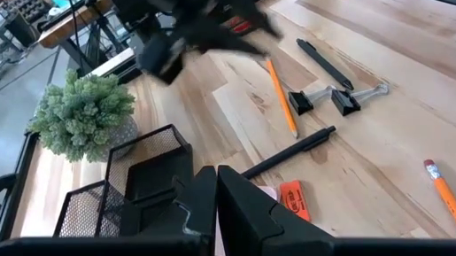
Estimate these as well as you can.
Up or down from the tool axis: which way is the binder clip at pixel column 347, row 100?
It's down.
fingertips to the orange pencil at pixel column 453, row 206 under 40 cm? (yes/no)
Yes
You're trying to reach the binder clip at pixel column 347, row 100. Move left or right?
Going by the photo, right.
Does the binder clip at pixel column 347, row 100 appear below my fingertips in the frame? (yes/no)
No.
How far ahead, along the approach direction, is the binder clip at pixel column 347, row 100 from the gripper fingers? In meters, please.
Looks like 0.224 m.
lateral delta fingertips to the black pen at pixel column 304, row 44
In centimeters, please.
15.5 cm to the right, more or less.
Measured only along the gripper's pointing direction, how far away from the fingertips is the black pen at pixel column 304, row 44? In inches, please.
14.1 in or so.
